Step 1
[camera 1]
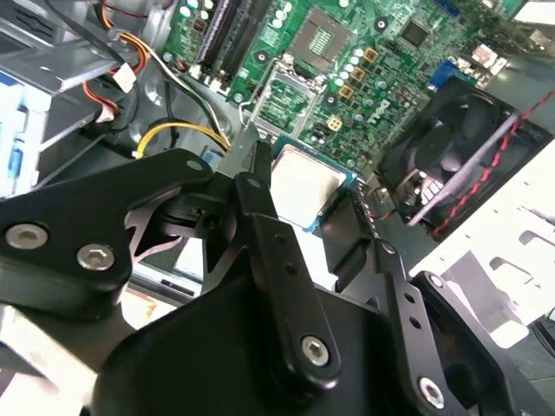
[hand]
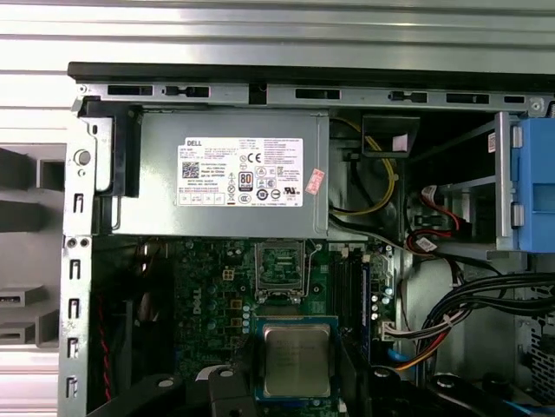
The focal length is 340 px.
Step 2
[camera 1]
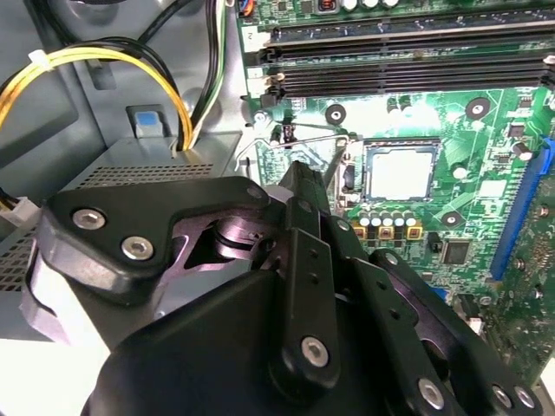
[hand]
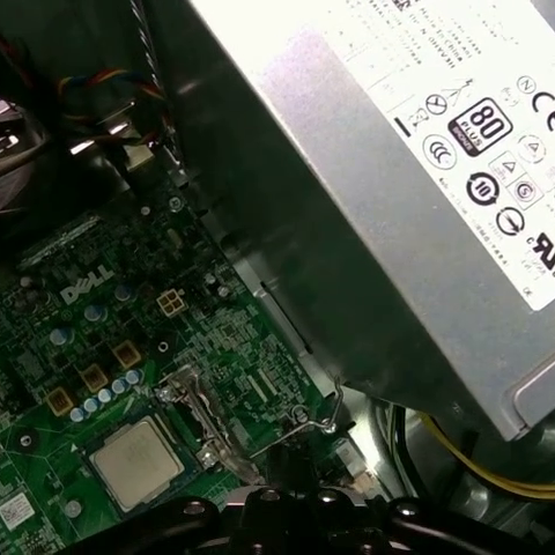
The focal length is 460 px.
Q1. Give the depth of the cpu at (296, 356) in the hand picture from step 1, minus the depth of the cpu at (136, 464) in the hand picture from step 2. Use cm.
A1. -6cm

